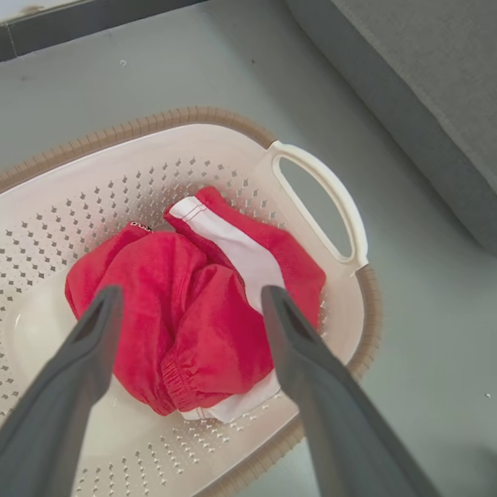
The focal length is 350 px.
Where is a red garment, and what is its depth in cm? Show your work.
Position in the image: (192, 358)
Endpoints: (156, 232), (258, 381)
Span in the image = √((258 − 156)² + (381 − 232)²) = 181 px
Real span ≈ 14.5 cm
Depth = focal length × real span ÷ span in the image = 350 × 14.5 ÷ 181 = 28.0 cm
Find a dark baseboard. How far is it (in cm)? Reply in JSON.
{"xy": [56, 25], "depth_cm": 43.0}
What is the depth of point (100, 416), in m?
0.32
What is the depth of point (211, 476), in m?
0.20
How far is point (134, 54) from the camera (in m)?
0.47
